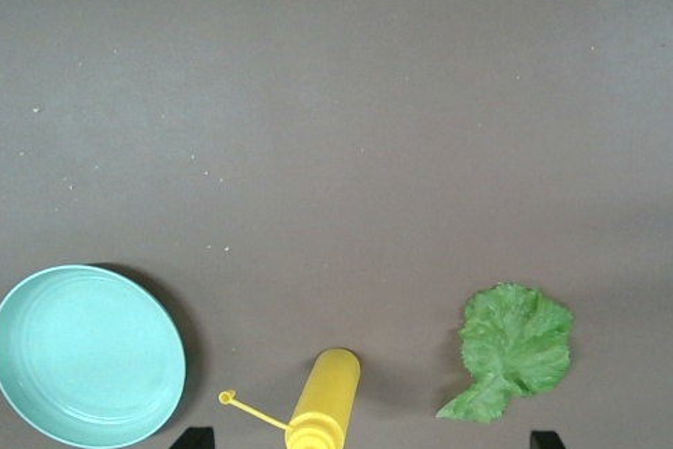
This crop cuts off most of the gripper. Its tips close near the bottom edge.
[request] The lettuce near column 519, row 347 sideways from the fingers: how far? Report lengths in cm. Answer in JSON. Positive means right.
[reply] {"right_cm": 12.2}
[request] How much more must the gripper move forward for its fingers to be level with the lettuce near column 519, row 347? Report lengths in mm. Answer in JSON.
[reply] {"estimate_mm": 367}
